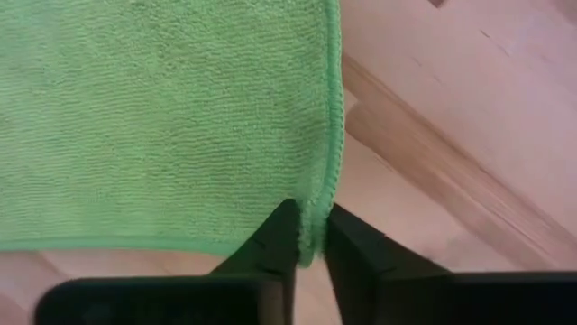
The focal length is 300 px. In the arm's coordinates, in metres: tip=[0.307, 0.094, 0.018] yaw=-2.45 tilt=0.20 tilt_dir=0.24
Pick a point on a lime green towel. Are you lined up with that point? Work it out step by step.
Lime green towel: pixel (171, 96)
Going straight down, the gripper lands at: (322, 187)
Offset right in the image ≈ -0.068 m
Offset up in the image ≈ 0.041 m
Image right, in the arm's axes = (cos(yaw), sin(yaw)) = (cos(-2.45), sin(-2.45)) = (-0.770, -0.638)
Image up, in the arm's axes = (-sin(yaw), cos(yaw)) = (0.638, -0.770)
Move = offset right * image right + offset up * image up = -0.068 * (-0.770, -0.638) + 0.041 * (0.638, -0.770) = (0.079, 0.012) m
New position = tip + move = (0.307, 0.094) + (0.079, 0.012) = (0.386, 0.106) m
Length of the move = sqrt(0.079^2 + 0.012^2) = 0.080 m
Lined up (within 0.02 m)? 0.080 >= 0.02, so no
